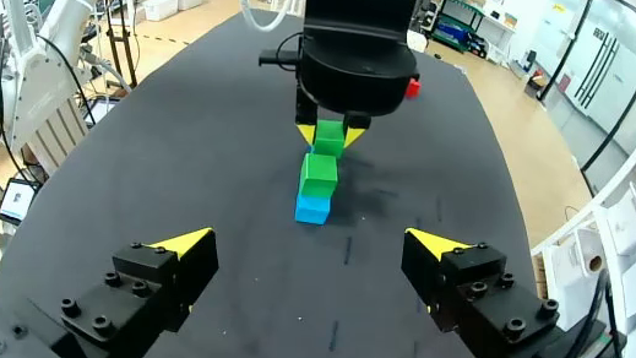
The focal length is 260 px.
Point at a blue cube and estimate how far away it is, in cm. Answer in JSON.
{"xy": [313, 211], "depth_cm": 24.4}
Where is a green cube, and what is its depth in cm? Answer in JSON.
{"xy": [320, 169], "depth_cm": 23.7}
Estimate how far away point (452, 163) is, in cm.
37.0
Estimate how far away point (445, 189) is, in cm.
32.9
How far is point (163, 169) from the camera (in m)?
0.264
